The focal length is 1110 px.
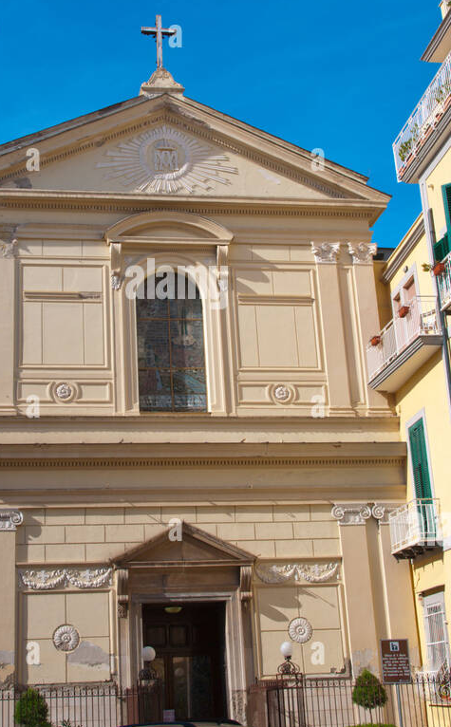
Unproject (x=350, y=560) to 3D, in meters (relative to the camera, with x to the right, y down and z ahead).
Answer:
(2.70, 4.26, 24.23)

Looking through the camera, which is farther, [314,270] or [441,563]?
[314,270]

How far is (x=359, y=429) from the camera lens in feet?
82.8

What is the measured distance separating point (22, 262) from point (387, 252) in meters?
9.04

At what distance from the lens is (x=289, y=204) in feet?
86.9

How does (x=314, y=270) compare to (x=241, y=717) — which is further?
(x=314, y=270)

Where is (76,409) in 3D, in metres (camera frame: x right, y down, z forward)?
(-3.29, 1.02, 24.31)

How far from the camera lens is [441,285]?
2072cm

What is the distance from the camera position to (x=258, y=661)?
23183 millimetres

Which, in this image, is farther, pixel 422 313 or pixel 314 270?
pixel 314 270

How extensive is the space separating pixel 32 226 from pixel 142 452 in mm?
6025

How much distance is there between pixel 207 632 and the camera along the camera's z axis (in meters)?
24.2

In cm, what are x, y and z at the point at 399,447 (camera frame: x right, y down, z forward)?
(386, 186, 2487)

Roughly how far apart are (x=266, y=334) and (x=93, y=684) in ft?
28.5

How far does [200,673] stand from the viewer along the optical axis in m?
23.9

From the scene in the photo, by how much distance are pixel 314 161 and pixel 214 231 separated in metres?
3.24

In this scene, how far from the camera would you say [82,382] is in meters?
24.6

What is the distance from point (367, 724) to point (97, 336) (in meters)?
9.98

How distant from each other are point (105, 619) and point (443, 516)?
720cm

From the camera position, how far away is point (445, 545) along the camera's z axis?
21848 millimetres

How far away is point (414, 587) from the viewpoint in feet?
79.9
